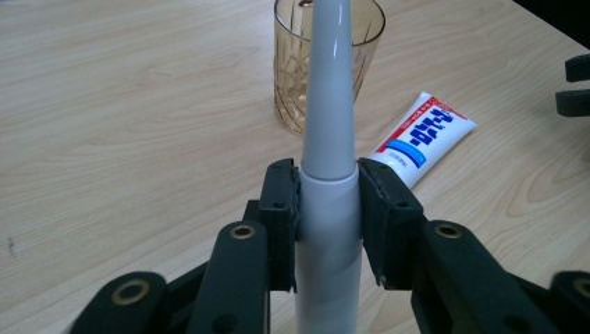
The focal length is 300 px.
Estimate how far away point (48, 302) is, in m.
0.19
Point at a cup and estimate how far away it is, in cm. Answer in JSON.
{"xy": [291, 73], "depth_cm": 21.8}
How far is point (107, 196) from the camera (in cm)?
22.8
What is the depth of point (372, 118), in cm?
29.3
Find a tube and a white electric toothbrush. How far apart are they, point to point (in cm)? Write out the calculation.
Tube: at (433, 127), depth: about 25.9 cm
White electric toothbrush: at (329, 247), depth: about 9.3 cm
Gap across the image: about 12.3 cm
Depth gap = 25.9 - 9.3 = 16.6 cm
Total distance = sqrt(gap across the image^2 + depth gap^2) = sqrt(12.3^2 + 16.6^2) = 20.7 cm
